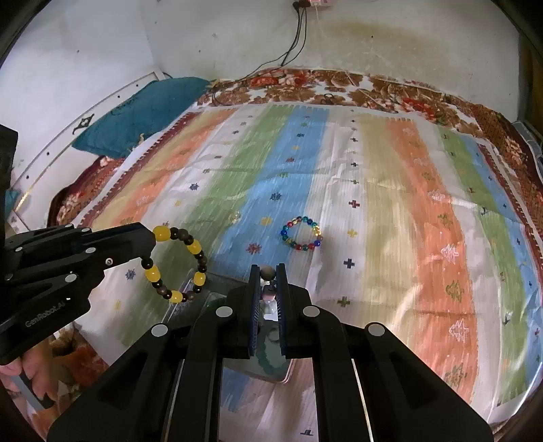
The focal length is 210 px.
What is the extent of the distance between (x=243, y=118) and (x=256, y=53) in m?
0.490

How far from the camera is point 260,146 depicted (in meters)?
0.502

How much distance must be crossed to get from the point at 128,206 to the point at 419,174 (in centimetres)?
68.7

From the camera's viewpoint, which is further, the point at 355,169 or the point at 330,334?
the point at 355,169

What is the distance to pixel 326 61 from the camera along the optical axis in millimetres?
708

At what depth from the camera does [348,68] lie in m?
0.698

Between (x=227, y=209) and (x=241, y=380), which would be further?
(x=227, y=209)

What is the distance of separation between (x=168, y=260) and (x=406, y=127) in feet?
2.355

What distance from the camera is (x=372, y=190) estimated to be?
350mm

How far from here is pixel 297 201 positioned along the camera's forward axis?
0.365 metres

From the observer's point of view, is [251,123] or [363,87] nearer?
[251,123]

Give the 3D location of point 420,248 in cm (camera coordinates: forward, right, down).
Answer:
(26.6, 23.6, 4.0)

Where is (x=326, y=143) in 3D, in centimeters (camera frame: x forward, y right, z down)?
(46.9, 13.4, -19.0)

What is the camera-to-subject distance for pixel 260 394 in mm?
172

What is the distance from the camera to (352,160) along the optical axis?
0.414 metres

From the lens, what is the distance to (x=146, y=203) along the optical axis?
0.421m

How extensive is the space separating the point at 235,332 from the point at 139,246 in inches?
3.52
